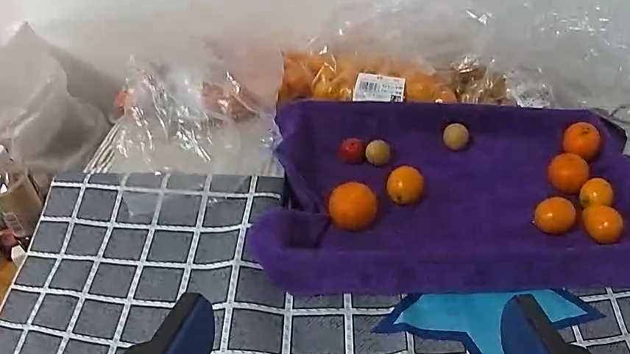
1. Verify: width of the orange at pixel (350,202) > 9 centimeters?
No
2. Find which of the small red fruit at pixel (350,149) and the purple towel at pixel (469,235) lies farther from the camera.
small red fruit
